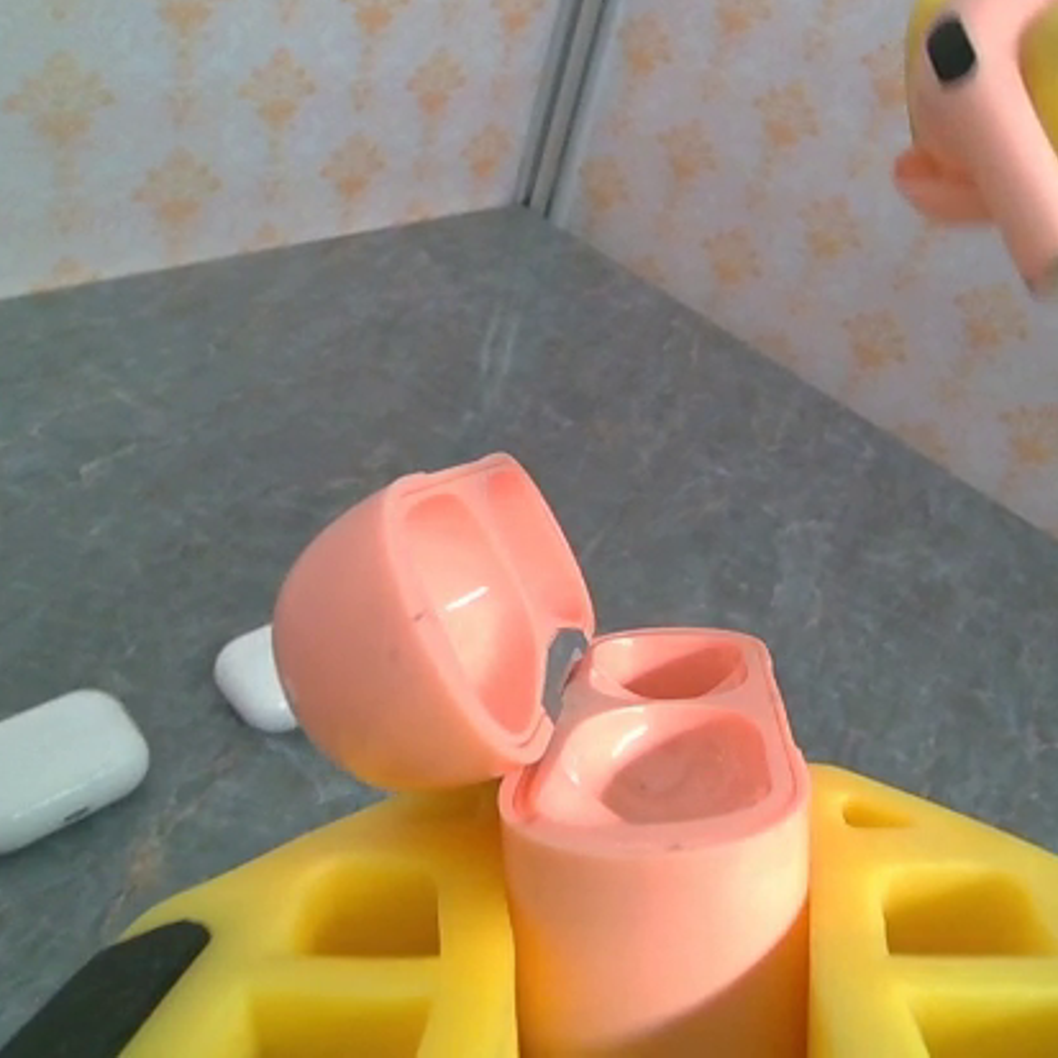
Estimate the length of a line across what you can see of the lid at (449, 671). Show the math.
Physical size ≈ 2.0 cm
Opposite edges: (376, 495), (492, 774)
Apparent size = √((492 - 376)² + (774 - 495)²) = 302 px
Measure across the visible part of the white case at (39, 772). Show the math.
Physical size ≈ 4.3 cm
Opposite edges: (13, 716), (66, 827)
Apparent size = √((66 - 13)² + (827 - 716)²) = 123 px
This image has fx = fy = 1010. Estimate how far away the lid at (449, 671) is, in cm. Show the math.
Distance = focal length · physical size / apparent size = 1010 · 2.0 / 302 = 6.7 cm
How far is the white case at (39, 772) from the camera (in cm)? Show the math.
Distance = focal length · physical size / apparent size = 1010 · 4.3 / 123 = 35.3 cm
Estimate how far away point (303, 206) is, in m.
0.728
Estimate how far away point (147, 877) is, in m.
0.332
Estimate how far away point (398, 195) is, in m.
0.801
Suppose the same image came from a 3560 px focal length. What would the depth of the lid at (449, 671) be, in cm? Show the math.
Distance = focal length · physical size / apparent size = 3560 · 2.0 / 302 = 23.6 cm
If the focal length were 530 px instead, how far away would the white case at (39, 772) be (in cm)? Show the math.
Distance = focal length · physical size / apparent size = 530 · 4.3 / 123 = 18.5 cm
